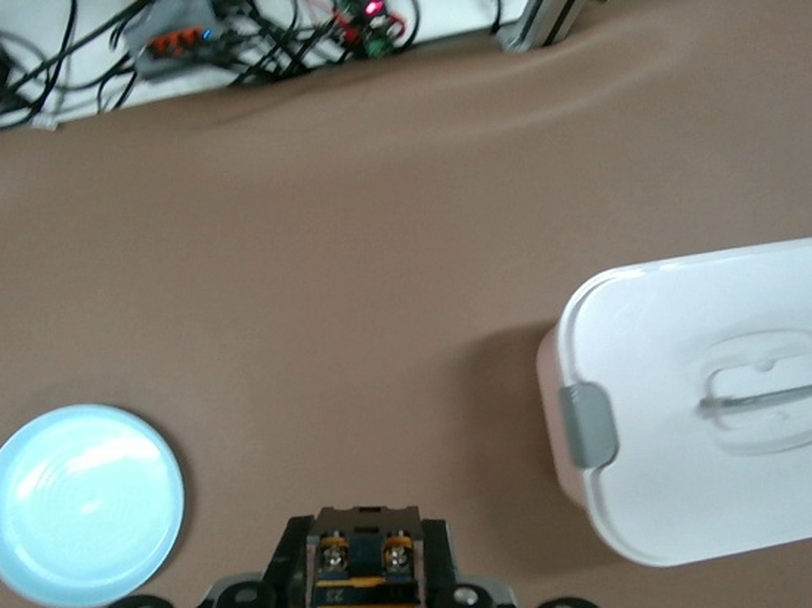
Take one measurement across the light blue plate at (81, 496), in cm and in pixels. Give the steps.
Actual size ≈ 18.6 cm
Edge pixels: (81, 406), (81, 607)
Size in pixels = 607 − 406 = 201 px
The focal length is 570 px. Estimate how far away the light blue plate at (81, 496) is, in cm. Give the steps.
Depth = focal length × actual size ÷ size in pixels = 570 × 18.6 ÷ 201 = 52.7 cm
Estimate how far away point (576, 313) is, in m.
0.449
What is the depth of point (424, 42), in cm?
63.1
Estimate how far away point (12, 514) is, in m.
0.537
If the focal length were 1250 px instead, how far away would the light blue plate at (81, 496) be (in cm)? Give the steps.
Depth = focal length × actual size ÷ size in pixels = 1250 × 18.6 ÷ 201 = 115.7 cm
